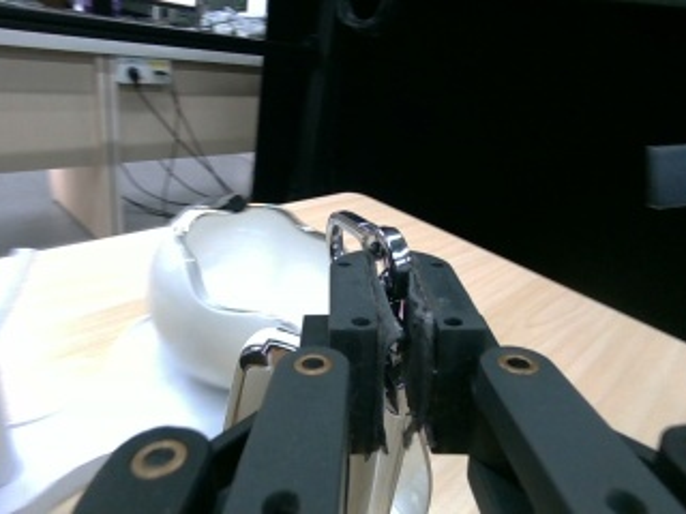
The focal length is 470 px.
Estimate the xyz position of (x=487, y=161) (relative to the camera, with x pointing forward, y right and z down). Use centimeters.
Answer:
(114.5, 35.9, -23.7)

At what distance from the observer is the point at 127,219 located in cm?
183.0

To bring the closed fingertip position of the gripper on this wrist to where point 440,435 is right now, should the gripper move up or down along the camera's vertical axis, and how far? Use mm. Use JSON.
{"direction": "down", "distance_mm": 26}

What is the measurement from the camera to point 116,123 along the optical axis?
1.505 metres

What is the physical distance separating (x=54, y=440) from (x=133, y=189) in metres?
1.963

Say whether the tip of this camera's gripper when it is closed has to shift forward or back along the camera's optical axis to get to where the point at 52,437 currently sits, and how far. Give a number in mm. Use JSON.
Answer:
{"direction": "forward", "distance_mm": 130}

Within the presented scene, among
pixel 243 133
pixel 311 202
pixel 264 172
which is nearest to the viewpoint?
pixel 311 202

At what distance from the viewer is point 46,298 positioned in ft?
1.208

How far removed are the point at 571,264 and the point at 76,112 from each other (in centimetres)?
147.4

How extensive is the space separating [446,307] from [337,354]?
0.024 metres

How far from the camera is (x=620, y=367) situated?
1.346ft

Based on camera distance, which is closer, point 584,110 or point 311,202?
point 311,202

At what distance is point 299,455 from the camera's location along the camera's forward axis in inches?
2.10

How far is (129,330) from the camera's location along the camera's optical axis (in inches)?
12.91

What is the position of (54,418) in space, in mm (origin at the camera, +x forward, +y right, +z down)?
(253, -157, 88)

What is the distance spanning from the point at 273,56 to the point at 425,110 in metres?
0.477

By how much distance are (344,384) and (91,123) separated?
167.7cm

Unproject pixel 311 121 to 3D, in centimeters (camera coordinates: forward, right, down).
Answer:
(144.4, -9.6, -42.4)

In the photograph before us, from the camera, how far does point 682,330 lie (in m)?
0.942

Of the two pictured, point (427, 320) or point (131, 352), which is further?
point (131, 352)

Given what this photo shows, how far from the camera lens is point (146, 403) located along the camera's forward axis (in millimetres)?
273

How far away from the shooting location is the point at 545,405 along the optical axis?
61 mm

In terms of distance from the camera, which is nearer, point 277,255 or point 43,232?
point 277,255

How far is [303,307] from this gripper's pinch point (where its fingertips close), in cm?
23.9

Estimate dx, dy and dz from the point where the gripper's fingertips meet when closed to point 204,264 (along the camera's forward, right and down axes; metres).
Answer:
(0.199, -0.104, -0.001)

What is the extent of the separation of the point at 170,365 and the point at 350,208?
15.36 inches

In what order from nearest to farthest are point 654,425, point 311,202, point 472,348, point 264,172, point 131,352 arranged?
point 472,348 → point 131,352 → point 654,425 → point 311,202 → point 264,172
